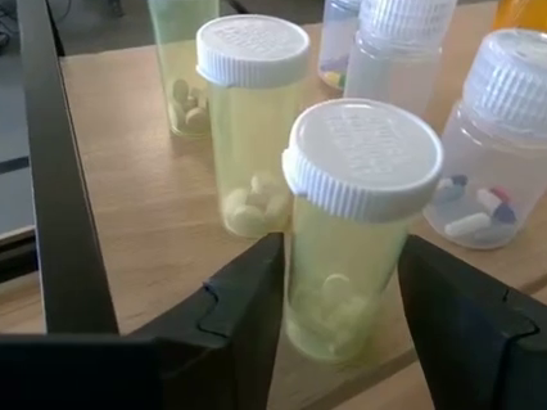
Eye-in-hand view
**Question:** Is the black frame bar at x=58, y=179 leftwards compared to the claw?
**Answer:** Yes.

